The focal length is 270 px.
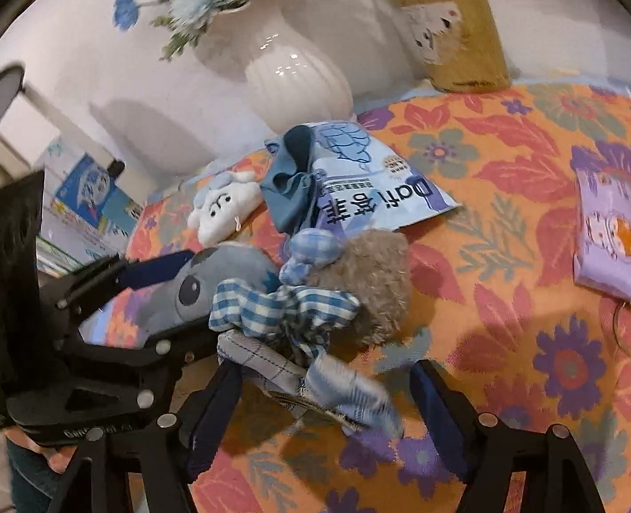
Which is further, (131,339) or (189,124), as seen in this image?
(189,124)

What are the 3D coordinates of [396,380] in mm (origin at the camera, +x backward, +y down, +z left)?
(-114, 57, -38)

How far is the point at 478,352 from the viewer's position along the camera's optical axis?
0.335 feet

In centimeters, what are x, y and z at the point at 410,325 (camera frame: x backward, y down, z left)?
(-12.6, 3.3, -4.7)

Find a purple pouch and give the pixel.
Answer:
(610, 239)

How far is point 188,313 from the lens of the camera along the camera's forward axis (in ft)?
0.435

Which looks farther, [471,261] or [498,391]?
[471,261]

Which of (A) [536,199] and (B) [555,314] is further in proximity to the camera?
(A) [536,199]

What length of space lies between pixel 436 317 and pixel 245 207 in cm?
18.2

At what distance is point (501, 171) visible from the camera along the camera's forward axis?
0.483 ft

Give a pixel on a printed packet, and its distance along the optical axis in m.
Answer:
(378,190), 0.154 m

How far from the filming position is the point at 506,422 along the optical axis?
78 mm

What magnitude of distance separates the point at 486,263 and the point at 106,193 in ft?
1.971

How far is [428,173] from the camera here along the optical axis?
0.581ft

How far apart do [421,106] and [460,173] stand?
11.1cm

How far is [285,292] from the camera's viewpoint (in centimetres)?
9.9

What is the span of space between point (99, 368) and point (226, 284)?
0.070 m

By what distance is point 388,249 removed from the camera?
10.0 centimetres

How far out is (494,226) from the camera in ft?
0.430
